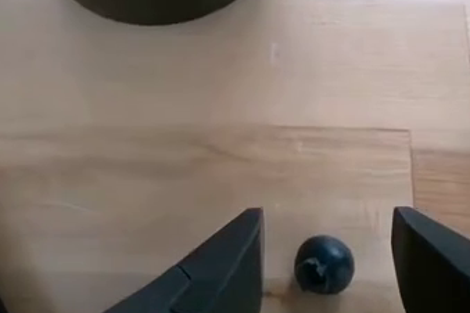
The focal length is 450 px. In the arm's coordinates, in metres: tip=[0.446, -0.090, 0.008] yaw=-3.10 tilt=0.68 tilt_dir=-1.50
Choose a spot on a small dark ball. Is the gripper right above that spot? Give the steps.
Small dark ball: at (325, 263)
Where the gripper would land: (332, 230)
Offset right in the picture ≈ -0.002 m
Offset up in the picture ≈ -0.009 m
Picture right, in the arm's axes = (cos(yaw), sin(yaw)) = (cos(-3.10), sin(-3.10)) = (-0.999, -0.042)
Picture up, in the arm's axes = (-sin(yaw), cos(yaw)) = (0.042, -0.999)
Move = offset right · picture right + offset up · picture up = -0.002 · (-0.999, -0.042) + (-0.009) · (0.042, -0.999) = (0.002, 0.009) m
Target = tip + move = (0.446, -0.090) + (0.002, 0.009) = (0.448, -0.081) m
Distance to move = √(0.002² + 0.009²) = 0.009 m
Lined up (within 0.02 m)? 0.009 < 0.02, so yes
